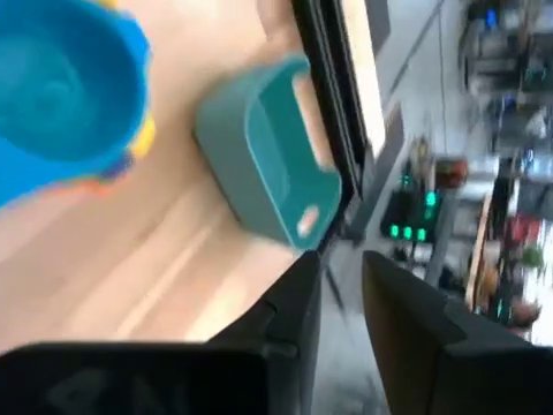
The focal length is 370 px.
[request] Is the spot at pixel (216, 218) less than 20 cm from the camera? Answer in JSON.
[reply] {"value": false}
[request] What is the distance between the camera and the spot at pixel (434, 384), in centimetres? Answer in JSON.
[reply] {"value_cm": 6.0}
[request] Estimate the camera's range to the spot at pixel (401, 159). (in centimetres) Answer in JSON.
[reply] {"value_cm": 377.5}
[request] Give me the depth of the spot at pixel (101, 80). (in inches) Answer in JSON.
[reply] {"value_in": 6.4}
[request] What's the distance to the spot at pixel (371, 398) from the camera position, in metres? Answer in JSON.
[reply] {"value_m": 3.143}
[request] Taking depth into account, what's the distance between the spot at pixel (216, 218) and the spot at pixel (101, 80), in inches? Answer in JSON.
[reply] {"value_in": 6.6}
